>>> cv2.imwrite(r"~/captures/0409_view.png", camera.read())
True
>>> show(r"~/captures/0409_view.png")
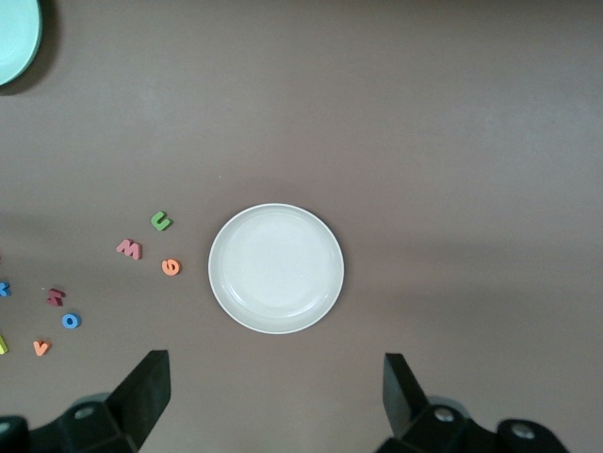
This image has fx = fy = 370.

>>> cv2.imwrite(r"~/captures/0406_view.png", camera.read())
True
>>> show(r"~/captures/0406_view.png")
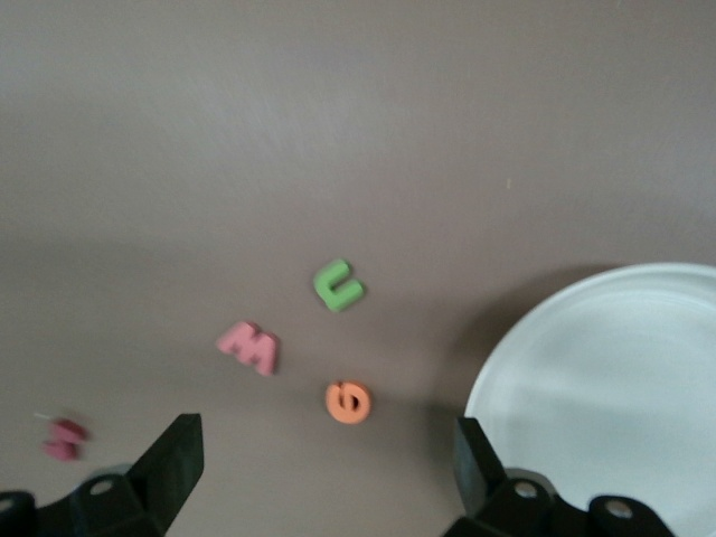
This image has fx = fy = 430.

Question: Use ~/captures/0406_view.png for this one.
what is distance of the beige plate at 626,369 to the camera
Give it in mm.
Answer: Around 243 mm.

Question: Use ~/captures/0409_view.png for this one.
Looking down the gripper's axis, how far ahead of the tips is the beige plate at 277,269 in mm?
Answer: The beige plate at 277,269 is 388 mm ahead.

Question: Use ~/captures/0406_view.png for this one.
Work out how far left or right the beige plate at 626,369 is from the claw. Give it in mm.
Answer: Just about 162 mm right.

